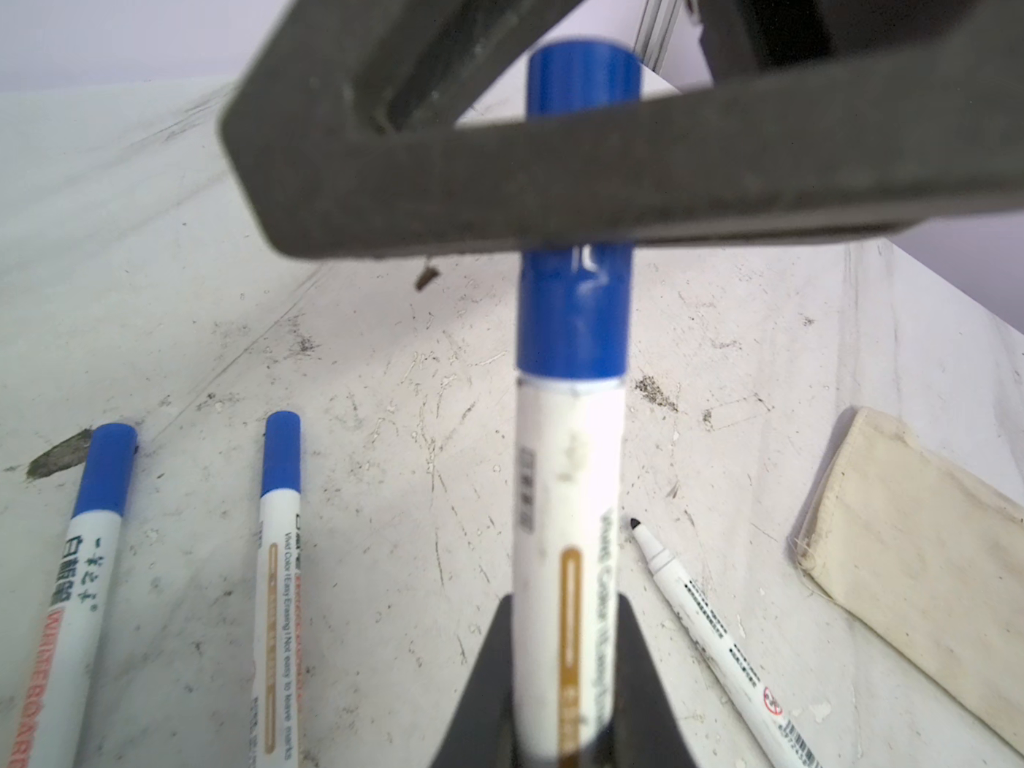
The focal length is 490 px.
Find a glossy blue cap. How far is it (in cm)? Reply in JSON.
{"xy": [104, 486], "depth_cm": 17.8}
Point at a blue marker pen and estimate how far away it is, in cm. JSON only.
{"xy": [581, 632], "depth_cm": 5.2}
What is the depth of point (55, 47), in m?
0.308
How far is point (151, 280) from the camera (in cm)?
24.8
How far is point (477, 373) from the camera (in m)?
0.261
